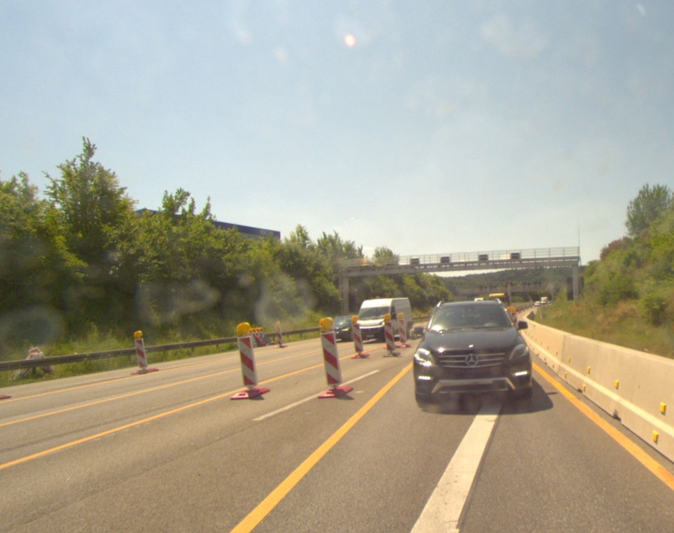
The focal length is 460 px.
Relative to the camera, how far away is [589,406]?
6263mm

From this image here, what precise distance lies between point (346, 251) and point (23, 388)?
176 feet

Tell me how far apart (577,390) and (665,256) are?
51.2 ft

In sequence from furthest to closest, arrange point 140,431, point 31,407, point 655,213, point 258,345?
point 655,213 → point 258,345 → point 31,407 → point 140,431

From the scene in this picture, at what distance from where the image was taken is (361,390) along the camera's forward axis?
9897 millimetres

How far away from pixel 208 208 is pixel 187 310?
34.7 ft

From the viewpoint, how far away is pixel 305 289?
5528 centimetres

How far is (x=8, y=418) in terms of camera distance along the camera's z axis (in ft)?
37.8

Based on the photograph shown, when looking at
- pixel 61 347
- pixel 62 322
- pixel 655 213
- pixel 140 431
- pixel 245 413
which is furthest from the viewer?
pixel 655 213

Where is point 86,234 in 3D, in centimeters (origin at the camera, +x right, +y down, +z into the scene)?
(-1394, -161, 3242)

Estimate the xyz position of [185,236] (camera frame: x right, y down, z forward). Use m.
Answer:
(-9.91, -1.88, 36.94)

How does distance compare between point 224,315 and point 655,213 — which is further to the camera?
point 655,213

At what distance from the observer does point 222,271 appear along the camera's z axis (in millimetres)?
41458

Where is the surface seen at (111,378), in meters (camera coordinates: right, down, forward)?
(-7.68, 4.18, 18.95)

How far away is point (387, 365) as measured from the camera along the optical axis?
48.4 feet

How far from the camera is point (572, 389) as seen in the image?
7.35m

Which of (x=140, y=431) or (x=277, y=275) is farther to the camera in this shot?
(x=277, y=275)

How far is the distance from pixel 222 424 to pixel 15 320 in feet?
71.7

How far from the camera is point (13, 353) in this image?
23277mm

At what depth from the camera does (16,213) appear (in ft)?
89.5

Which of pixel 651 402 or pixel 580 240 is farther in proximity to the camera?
pixel 580 240

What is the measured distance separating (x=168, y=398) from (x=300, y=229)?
53862mm

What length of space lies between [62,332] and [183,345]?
5.34 m
